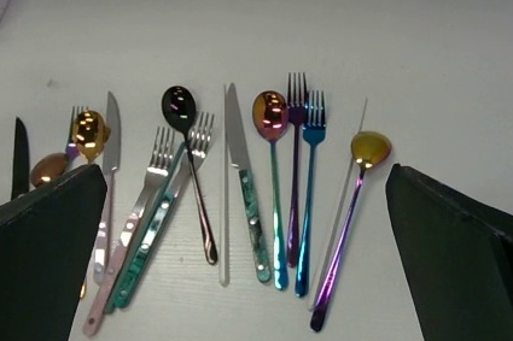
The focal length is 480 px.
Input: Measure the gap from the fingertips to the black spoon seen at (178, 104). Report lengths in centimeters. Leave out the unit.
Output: 39.2
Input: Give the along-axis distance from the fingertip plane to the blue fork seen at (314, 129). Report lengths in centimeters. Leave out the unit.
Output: 23.2
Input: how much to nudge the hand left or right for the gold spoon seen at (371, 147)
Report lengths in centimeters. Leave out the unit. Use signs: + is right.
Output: 12.6
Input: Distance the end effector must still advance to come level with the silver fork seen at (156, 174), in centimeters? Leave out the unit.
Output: 19.9
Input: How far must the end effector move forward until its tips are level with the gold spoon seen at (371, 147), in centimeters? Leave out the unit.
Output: 19.8
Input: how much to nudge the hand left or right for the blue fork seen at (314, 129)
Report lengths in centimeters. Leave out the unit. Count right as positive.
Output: 7.5
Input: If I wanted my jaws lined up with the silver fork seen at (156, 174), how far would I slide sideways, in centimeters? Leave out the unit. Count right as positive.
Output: -9.3
